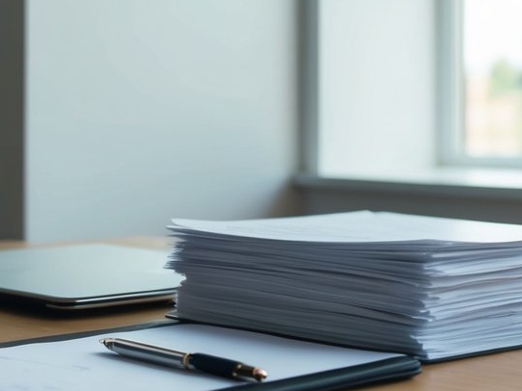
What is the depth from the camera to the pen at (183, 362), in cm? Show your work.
Edges: (100, 341), (267, 377)
Physical size across the line of sight: about 10.5 cm
Size in pixels = sqrt((267 - 100)^2 + (377 - 341)^2) = 171 px
Focal length: about 1310 px
Distance = focal length * physical size / size in pixels = 1310 * 10.5 / 171 = 80.4 cm
